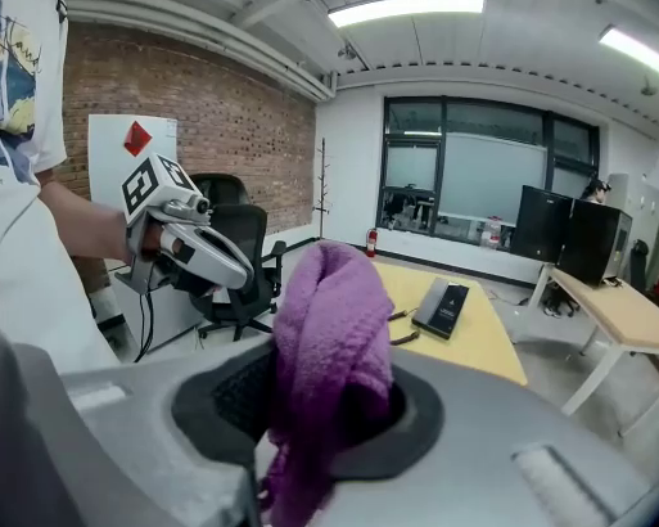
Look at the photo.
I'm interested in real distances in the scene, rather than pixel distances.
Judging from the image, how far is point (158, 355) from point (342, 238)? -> 281 cm
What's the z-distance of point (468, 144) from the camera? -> 214 cm
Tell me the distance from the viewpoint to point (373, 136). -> 246 cm
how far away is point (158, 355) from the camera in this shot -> 95 cm
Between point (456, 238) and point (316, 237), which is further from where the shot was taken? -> point (316, 237)
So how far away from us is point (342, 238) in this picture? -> 321 cm
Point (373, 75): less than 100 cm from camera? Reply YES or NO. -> NO
